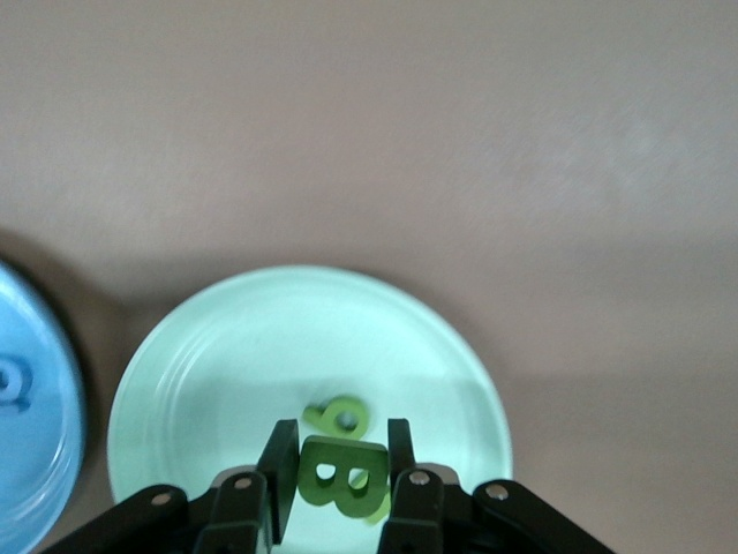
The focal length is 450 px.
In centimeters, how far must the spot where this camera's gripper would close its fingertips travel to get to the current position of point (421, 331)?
7.5

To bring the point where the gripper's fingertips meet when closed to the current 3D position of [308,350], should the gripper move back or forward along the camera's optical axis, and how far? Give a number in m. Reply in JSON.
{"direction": "forward", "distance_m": 0.070}

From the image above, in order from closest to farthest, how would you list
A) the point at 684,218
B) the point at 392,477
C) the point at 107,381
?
the point at 392,477, the point at 684,218, the point at 107,381

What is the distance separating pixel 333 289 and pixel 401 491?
12.3cm

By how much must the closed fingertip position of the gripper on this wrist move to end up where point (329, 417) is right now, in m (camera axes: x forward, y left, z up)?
(0.066, 0.011, -0.012)

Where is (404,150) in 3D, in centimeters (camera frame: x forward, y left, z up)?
(22.6, -1.7, 6.5)

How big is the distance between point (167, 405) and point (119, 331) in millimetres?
51

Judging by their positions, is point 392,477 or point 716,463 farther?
point 716,463

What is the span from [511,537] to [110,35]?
27.8 centimetres

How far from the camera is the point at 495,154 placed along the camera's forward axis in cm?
22.3

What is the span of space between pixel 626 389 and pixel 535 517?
167mm

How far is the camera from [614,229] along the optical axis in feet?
0.734

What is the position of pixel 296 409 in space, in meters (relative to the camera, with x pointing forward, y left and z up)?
(0.239, 0.040, -0.070)

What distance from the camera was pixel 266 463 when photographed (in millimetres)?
127

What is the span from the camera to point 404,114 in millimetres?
224

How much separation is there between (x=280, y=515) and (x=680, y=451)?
222 mm

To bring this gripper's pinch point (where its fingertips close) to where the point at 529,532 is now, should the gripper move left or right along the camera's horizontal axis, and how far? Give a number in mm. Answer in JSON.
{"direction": "right", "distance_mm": 44}

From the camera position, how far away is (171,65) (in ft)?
0.748

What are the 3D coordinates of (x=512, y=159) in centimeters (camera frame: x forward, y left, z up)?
(22.3, -7.1, 6.0)

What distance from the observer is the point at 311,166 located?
9.05 inches

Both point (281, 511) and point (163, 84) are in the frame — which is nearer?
point (281, 511)

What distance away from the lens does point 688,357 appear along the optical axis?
229 mm

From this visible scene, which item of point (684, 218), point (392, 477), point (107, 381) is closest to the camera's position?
point (392, 477)

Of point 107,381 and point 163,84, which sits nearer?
point 163,84

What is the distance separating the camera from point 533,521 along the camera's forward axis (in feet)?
0.318

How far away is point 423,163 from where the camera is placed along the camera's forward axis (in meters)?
0.226

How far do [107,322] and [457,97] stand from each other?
0.733ft
